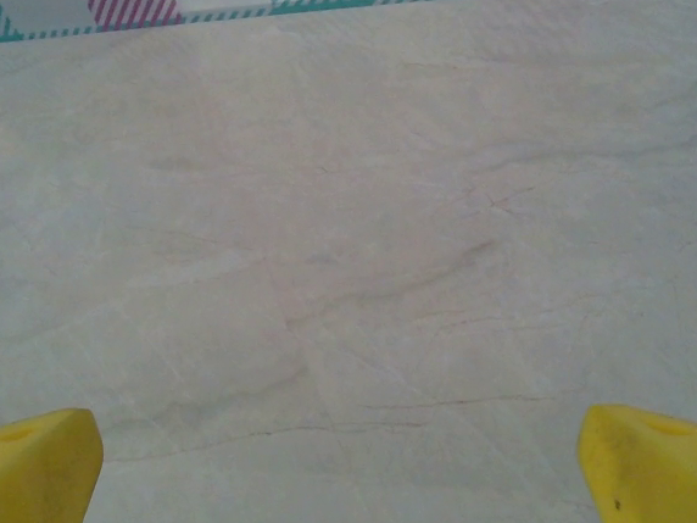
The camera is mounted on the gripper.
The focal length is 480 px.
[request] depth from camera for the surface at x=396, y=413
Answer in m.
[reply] Roughly 0.165 m from the viewpoint.
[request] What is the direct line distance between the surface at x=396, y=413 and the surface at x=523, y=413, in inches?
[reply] Straight line: 1.6 in.
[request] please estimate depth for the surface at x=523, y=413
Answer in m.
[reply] It's 0.161 m away.
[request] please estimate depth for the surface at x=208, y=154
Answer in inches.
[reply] The surface at x=208, y=154 sits about 10.7 in away.
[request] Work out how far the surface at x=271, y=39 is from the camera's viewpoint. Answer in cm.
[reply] Looks like 35.2 cm.
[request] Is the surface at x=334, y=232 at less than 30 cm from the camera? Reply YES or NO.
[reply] YES.
